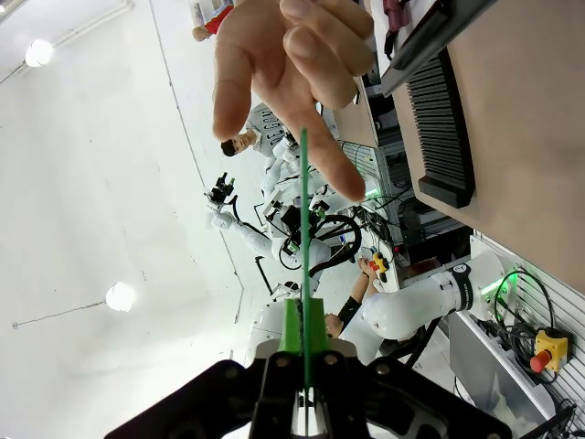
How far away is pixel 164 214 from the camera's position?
192.55 inches

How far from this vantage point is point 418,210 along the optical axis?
2.29m

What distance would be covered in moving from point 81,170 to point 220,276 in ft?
9.62

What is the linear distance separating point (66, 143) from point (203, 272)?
3.19 meters

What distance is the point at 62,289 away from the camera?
15.605ft

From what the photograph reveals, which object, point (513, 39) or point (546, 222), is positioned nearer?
point (513, 39)

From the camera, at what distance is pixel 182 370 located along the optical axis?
380.8 cm

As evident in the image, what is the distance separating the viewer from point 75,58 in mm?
3927

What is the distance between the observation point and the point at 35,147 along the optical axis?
13.902ft

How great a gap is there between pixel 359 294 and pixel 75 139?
480.9 cm

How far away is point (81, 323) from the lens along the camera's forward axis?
15.886 ft

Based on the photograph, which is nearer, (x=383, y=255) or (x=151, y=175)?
(x=383, y=255)

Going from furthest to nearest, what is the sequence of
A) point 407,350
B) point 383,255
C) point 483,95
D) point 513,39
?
point 407,350, point 383,255, point 483,95, point 513,39

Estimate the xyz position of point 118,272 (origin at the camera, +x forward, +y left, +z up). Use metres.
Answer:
(5.122, 3.055, -0.790)

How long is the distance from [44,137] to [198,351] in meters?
4.29

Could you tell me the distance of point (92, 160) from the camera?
4500 mm

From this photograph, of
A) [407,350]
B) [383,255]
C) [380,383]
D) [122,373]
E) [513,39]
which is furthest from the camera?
[122,373]

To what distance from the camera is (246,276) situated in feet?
17.65

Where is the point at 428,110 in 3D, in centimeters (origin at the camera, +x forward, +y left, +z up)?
(62.2, -28.0, 24.3)

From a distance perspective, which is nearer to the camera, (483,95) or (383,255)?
(483,95)

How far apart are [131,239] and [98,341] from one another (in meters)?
1.93

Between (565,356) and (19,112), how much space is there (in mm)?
6746

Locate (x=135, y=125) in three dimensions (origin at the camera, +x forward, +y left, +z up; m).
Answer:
(4.418, 2.395, 1.519)
